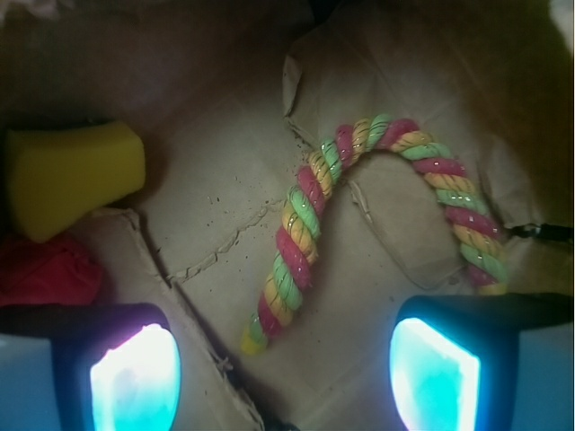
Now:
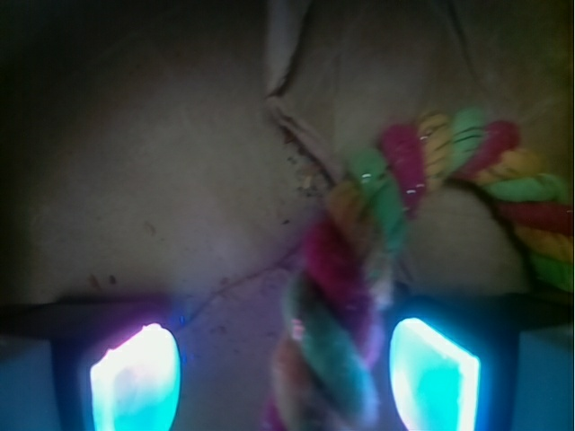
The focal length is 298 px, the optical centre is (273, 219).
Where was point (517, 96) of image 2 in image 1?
[420, 104]
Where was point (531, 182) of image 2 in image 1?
[423, 148]
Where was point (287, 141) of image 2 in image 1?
[296, 137]
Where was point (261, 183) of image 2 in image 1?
[284, 156]
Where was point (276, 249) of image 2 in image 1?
[290, 185]
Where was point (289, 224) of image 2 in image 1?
[297, 174]
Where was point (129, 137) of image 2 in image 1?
[227, 138]
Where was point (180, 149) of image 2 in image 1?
[248, 142]
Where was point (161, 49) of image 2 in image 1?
[240, 100]
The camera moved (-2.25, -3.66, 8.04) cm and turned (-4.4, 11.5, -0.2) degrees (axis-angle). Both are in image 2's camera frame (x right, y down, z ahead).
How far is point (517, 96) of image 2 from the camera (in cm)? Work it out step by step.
Match in image 1: (420, 104)
Lens distortion: too large to triangulate
Estimated depth ≈ 7.5 cm
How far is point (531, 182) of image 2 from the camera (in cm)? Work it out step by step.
Match in image 1: (423, 148)
Lens distortion: too large to triangulate
Estimated depth ≈ 7.1 cm
